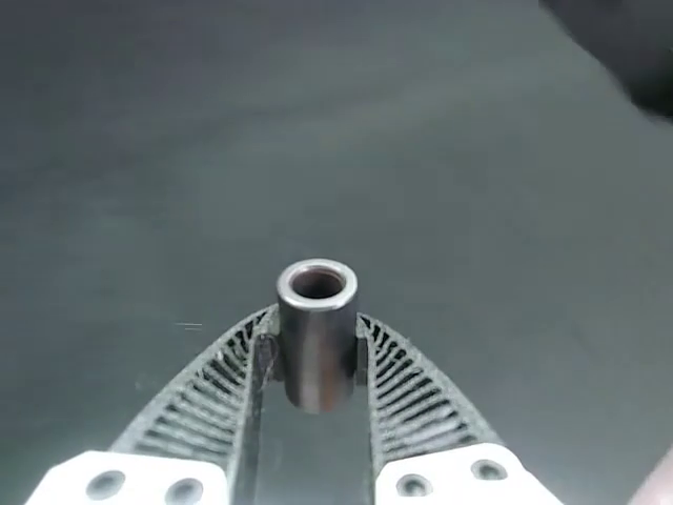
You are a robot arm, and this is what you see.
(1) how long is the grey sleeve actually, not in the image
Solution: ~42 millimeters.
(2) Estimate the grey sleeve's real width, not how big it looks in the image.
Solution: ~19 millimeters.
